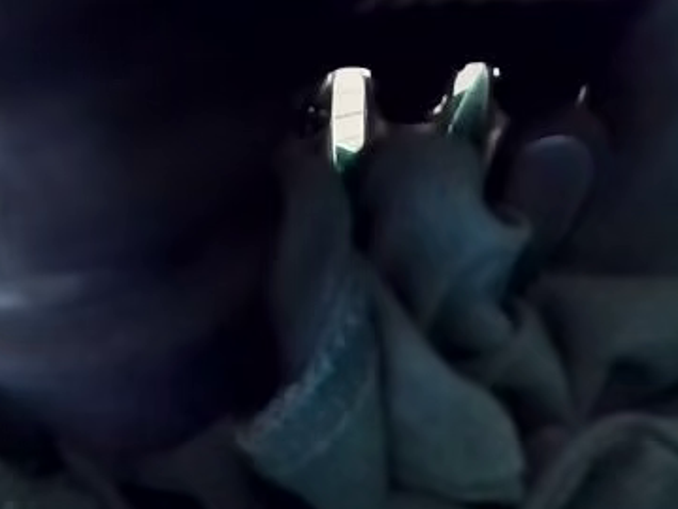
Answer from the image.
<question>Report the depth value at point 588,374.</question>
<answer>About 72 mm</answer>
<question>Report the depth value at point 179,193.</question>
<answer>About 56 mm</answer>
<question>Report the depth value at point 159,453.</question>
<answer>About 64 mm</answer>
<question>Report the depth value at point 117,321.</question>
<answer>About 58 mm</answer>
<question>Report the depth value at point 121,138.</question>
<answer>About 52 mm</answer>
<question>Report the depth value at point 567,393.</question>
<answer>About 72 mm</answer>
